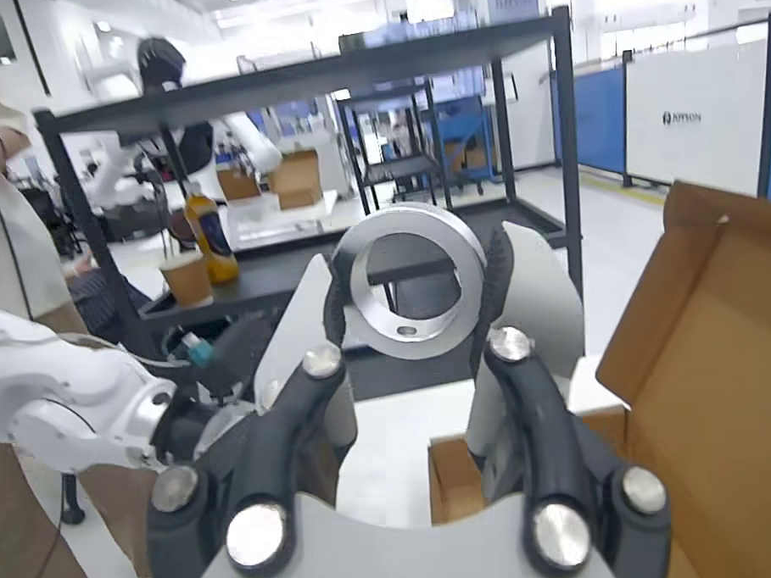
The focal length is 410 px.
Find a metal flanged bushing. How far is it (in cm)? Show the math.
Location: (430, 222)
Endpoints: (395, 206), (431, 357)
Span in pixels = √((431 - 395)² + (357 - 206)²) = 155 px
Physical span ≈ 5.0 cm
Depth = focal length × physical span / span in pixels = 410 × 5.0 / 155 = 13.2 cm
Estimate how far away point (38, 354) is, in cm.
34.3
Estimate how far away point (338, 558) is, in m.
0.05
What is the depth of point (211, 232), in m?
0.76
